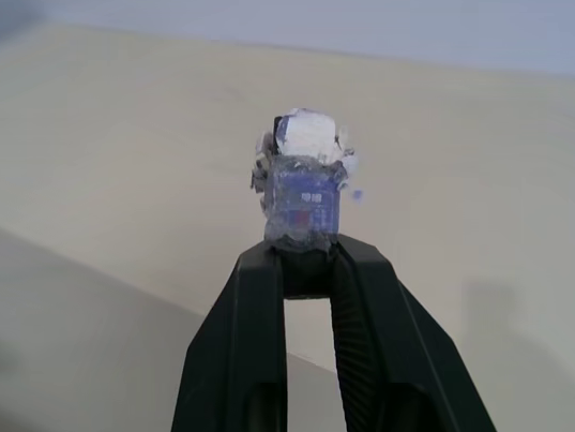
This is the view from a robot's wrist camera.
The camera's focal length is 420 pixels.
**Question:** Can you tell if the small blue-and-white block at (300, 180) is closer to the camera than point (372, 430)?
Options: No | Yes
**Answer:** No

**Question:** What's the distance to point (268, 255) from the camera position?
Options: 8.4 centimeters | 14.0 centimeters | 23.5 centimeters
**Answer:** 8.4 centimeters

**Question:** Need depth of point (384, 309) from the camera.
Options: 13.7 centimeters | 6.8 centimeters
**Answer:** 6.8 centimeters

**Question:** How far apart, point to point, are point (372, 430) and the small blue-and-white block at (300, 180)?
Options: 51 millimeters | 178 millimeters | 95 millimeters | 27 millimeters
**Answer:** 51 millimeters

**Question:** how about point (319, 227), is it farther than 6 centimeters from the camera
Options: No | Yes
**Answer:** Yes

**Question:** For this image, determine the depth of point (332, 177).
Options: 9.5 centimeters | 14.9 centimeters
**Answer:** 9.5 centimeters

